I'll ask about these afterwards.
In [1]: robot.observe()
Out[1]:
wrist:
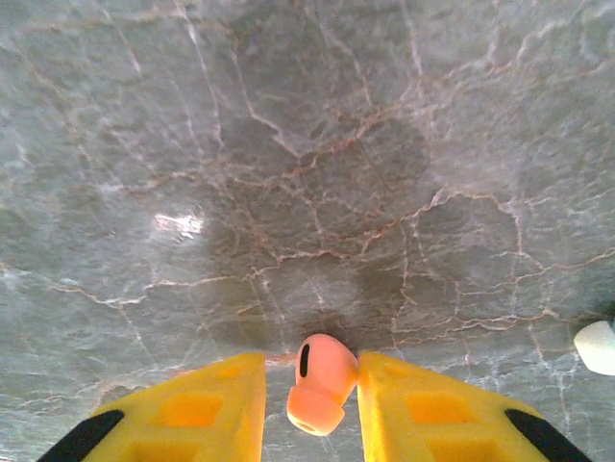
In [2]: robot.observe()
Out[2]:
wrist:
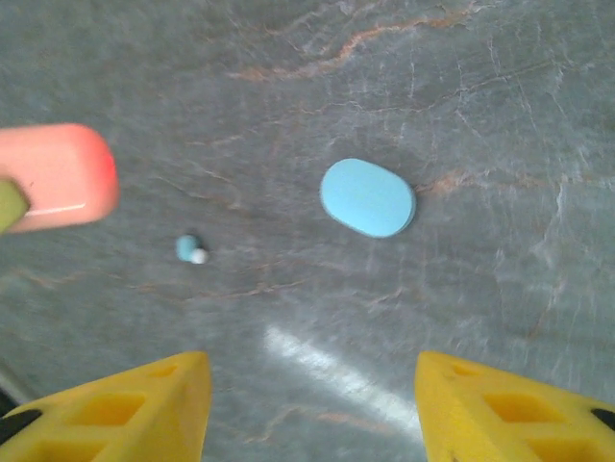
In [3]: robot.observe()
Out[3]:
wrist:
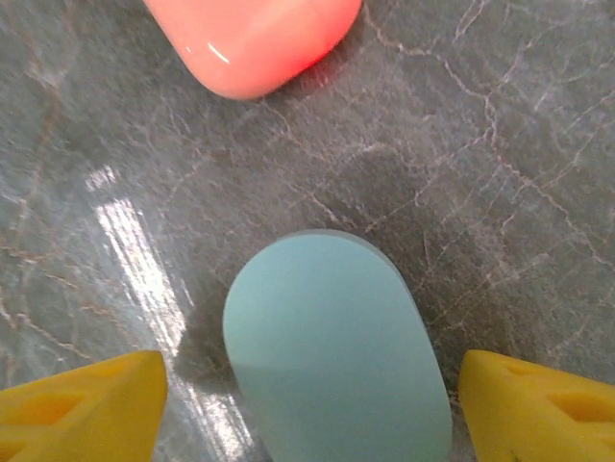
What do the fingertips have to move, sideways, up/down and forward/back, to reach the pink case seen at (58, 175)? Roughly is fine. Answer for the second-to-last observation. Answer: left: 0.11 meters, up: 0.02 meters, forward: 0.08 meters
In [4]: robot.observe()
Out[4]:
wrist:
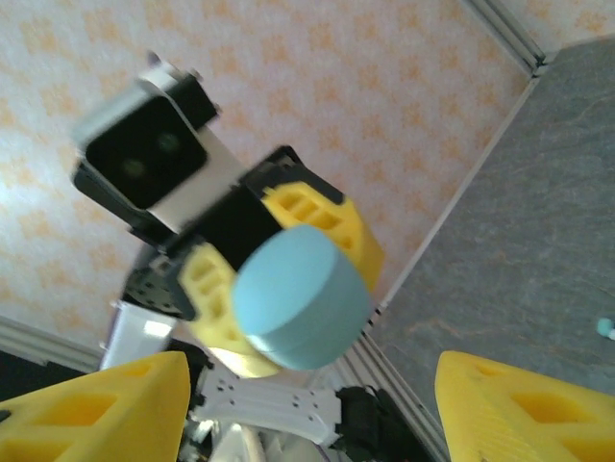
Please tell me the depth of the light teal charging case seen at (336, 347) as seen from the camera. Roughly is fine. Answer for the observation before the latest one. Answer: 0.07 meters
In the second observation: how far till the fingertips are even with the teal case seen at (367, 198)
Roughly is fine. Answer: 0.14 meters
